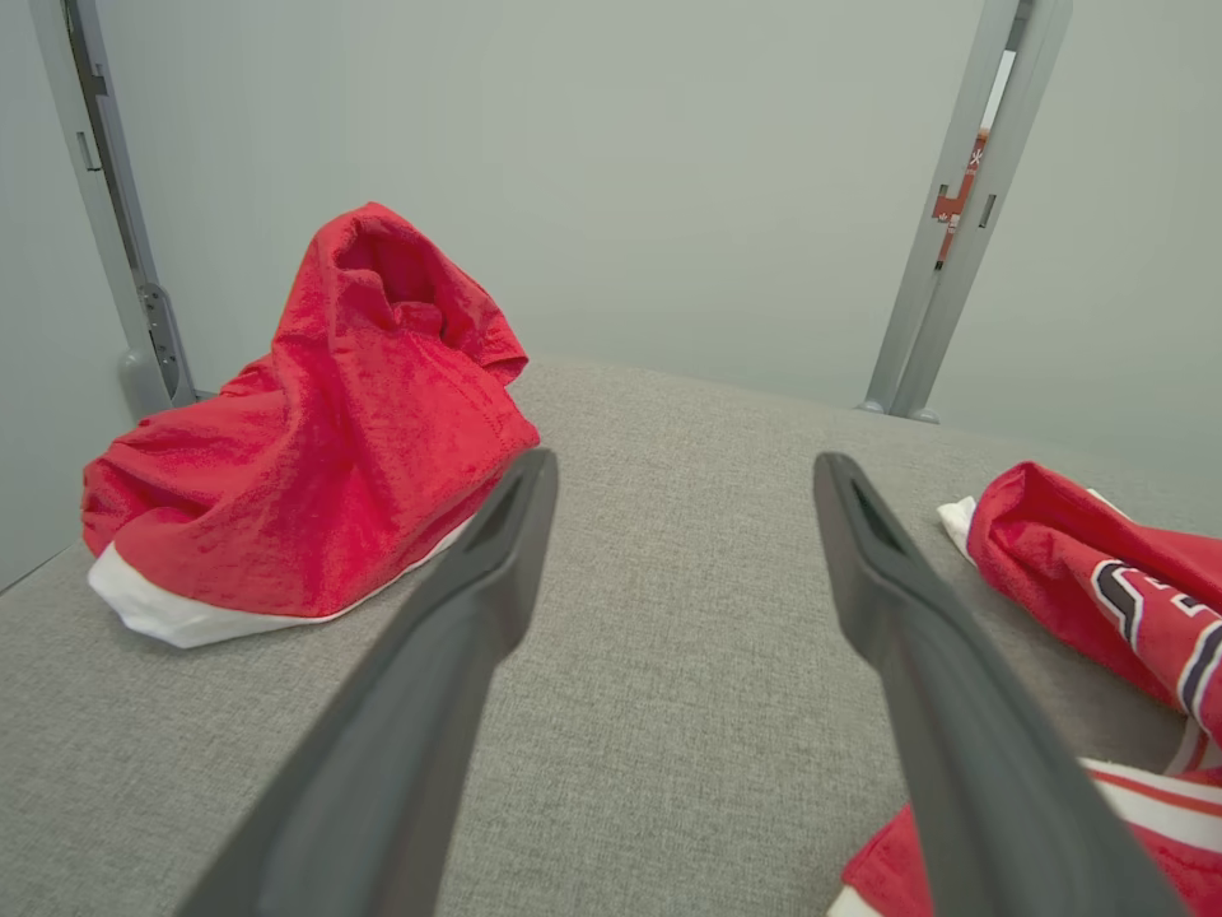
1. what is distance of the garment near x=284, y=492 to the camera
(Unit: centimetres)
22.6
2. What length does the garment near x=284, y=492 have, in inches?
7.9
